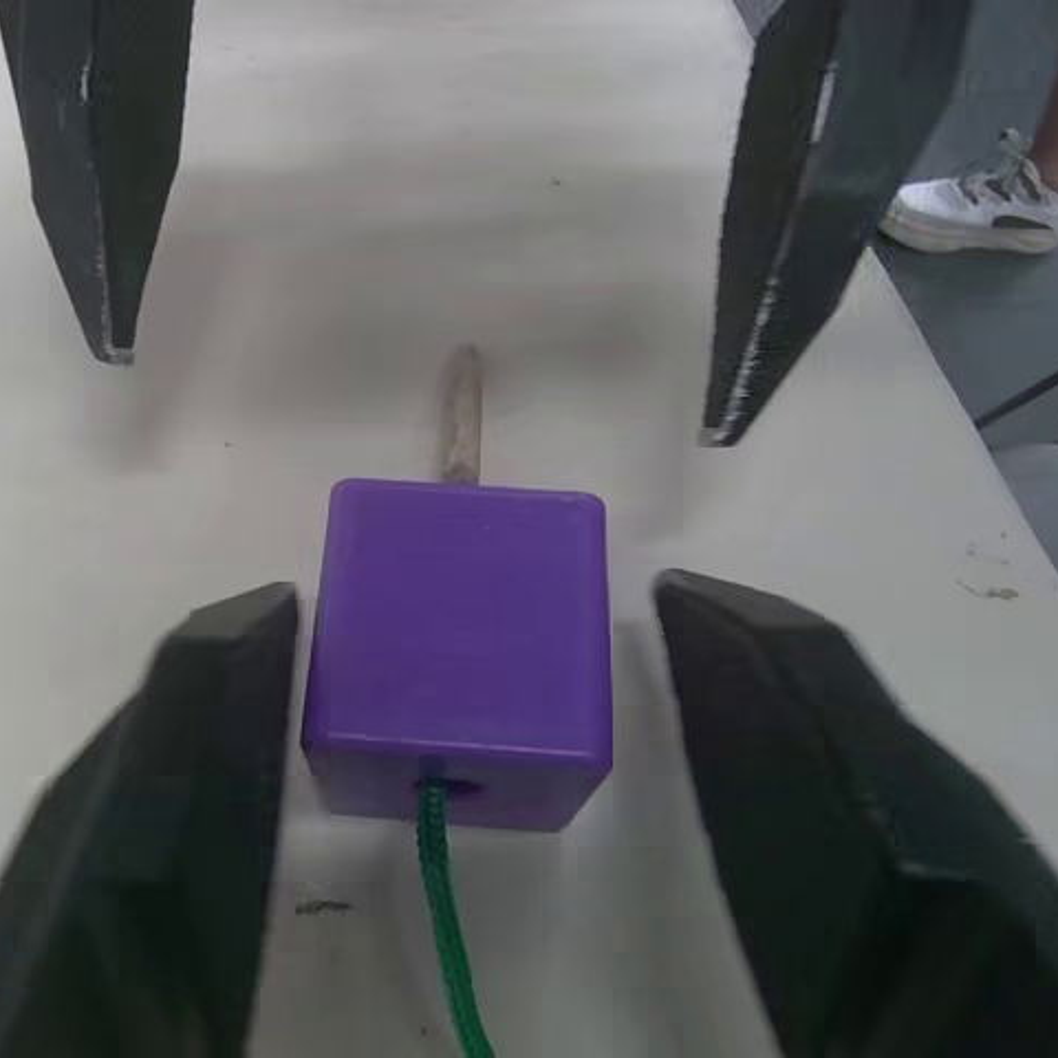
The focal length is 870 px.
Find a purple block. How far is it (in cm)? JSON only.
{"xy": [461, 638], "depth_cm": 8.4}
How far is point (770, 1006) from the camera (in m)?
0.073
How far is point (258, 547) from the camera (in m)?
0.118
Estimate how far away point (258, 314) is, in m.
0.141
